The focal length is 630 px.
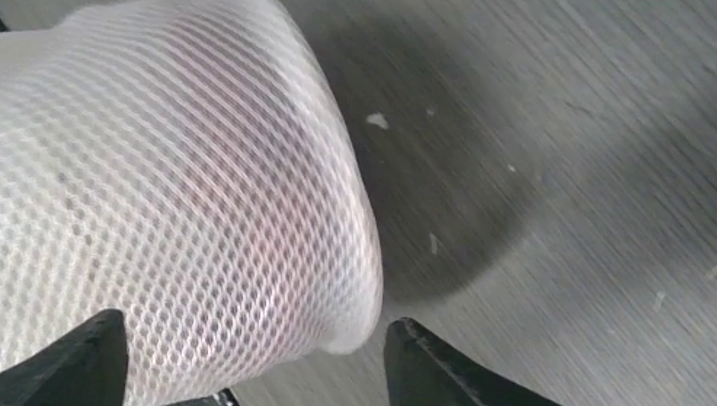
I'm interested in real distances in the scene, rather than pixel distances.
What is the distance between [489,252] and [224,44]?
155 millimetres

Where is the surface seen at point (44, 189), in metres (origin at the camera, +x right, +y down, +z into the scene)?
(-0.089, -0.004, 0.169)

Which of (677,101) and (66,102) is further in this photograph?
(677,101)

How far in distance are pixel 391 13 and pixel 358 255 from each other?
5.59 inches

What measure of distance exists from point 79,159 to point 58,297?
4.0 centimetres

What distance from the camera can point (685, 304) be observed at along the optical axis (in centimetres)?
25.8

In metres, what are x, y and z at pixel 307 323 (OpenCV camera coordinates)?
(-0.017, 0.040, 0.208)

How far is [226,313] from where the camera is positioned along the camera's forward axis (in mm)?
188

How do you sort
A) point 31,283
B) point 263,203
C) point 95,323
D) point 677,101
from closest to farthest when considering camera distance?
point 95,323 < point 31,283 < point 263,203 < point 677,101

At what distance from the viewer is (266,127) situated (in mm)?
195

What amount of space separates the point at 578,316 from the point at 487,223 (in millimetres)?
54

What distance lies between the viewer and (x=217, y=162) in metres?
0.187

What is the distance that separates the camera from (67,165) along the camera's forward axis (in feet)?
0.566

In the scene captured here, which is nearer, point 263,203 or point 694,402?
point 263,203

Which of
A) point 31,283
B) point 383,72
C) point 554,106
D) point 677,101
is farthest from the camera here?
point 383,72

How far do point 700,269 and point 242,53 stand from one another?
18.8cm

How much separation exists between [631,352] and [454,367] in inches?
7.44

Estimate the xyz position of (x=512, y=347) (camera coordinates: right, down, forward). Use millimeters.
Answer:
(69, 66, 295)

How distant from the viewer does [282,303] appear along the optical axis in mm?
197

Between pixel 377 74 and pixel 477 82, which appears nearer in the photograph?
pixel 477 82

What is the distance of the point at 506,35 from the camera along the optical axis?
0.910ft

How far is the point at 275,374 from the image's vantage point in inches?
14.58

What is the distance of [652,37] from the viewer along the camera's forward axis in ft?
0.828
